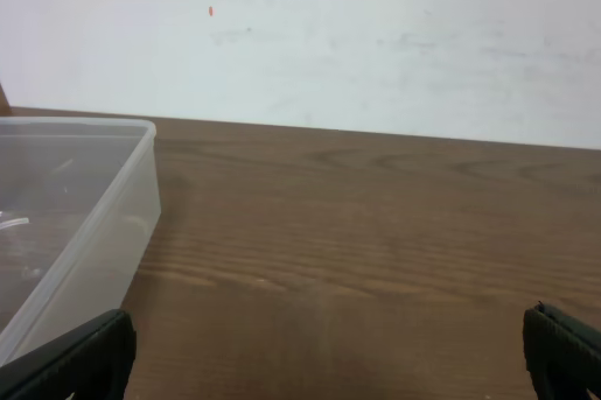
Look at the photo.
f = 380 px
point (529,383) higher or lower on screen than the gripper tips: lower
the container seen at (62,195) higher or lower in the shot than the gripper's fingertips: higher
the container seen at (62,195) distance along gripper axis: 284mm
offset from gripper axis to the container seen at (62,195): left by 296mm, down by 107mm
